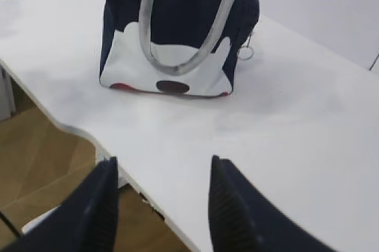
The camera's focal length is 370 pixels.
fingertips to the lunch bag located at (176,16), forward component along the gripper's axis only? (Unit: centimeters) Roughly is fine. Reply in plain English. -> In the pointing direction, the distance still to close between the jaws and the lunch bag located at (176,16) is 42 centimeters.
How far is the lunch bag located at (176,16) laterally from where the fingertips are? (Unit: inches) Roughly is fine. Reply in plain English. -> The sideways correction needed to align the end effector with the lunch bag located at (176,16) is 1 inch to the right.
